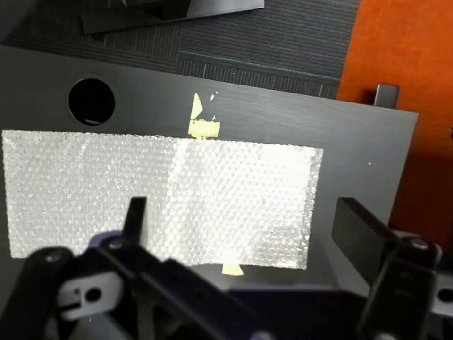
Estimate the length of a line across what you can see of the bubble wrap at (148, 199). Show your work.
Physical span ≈ 52.2 cm
Edges: (6, 193), (312, 206)
Span in the image = √((312 - 6)² + (206 - 193)²) = 306 px
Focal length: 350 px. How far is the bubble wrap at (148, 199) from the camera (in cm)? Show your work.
Depth = focal length × physical span / span in the image = 350 × 52.2 / 306 = 59.7 cm
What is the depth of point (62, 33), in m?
1.279
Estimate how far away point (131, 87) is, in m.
0.545
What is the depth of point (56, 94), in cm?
54.3
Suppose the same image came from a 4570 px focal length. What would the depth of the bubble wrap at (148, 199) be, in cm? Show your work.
Depth = focal length × physical span / span in the image = 4570 × 52.2 / 306 = 779.6 cm
